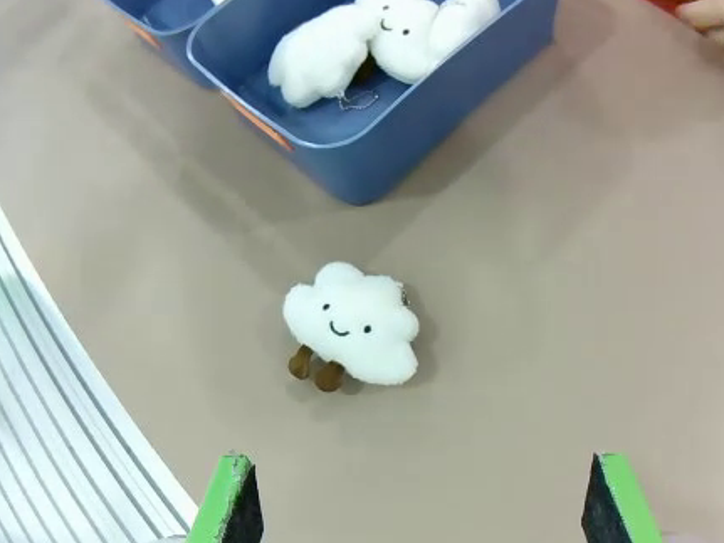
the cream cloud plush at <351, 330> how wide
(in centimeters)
I'd estimate 6 centimeters.
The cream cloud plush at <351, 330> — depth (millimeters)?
401 millimeters from the camera.
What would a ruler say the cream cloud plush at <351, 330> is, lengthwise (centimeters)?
around 10 centimeters
